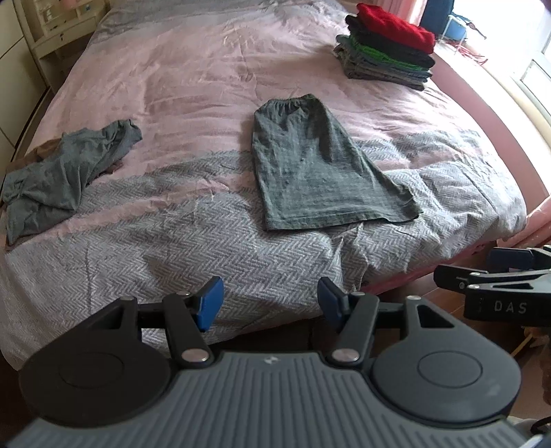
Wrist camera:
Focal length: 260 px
Between the grey shorts seen at x=319, y=172 and pixel x=161, y=71, the more distant from the lens is pixel x=161, y=71.
The camera is separated from pixel x=312, y=30 by 88.4 cm.
The grey shorts seen at x=319, y=172 and pixel x=288, y=55 are 55.2 cm apart.
Of pixel x=50, y=189 and pixel x=294, y=33, the one in front from the camera's view is pixel x=50, y=189.
The distance from the camera to pixel x=288, y=55 exceeds that to pixel x=280, y=210 by 33.8 cm.
The distance from the camera to pixel x=134, y=180 is 46.0 cm.
